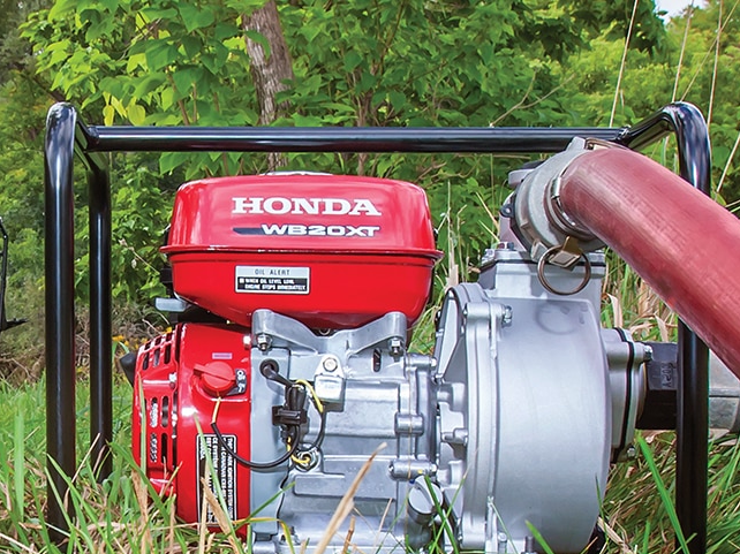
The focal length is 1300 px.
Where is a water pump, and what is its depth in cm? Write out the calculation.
Position in the image: (362, 387)
Endpoints: (161, 306), (624, 447)
Size in pixels = √((624 - 161)² + (447 - 306)²) = 484 px
Physical size ≈ 35.8 cm
Depth = focal length · physical size / size in pixels = 1300 · 35.8 / 484 = 96.2 cm
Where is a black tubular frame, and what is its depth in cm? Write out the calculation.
Position in the image: (297, 139)
Endpoints: (48, 266), (707, 191)
Size in pixels = √((707 - 48)² + (266 - 191)²) = 663 px
Physical size ≈ 48.8 cm
Depth = focal length · physical size / size in pixels = 1300 · 48.8 / 663 = 95.7 cm
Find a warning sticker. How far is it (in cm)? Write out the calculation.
Position in the image: (218, 476)
Endpoints: (216, 435), (218, 523)
Size in pixels = √((218 - 216)² + (523 - 435)²) = 88 px
Physical size ≈ 6.5 cm
Depth = focal length · physical size / size in pixels = 1300 · 6.5 / 88 = 96.0 cm
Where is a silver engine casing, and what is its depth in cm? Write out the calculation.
Position in the image: (451, 425)
Endpoints: (253, 485), (641, 365)
Size in pixels = √((641 - 253)² + (485 - 365)²) = 406 px
Physical size ≈ 29.8 cm
Depth = focal length · physical size / size in pixels = 1300 · 29.8 / 406 = 95.4 cm
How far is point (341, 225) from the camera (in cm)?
95.4
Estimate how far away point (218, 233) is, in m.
0.960
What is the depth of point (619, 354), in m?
0.956
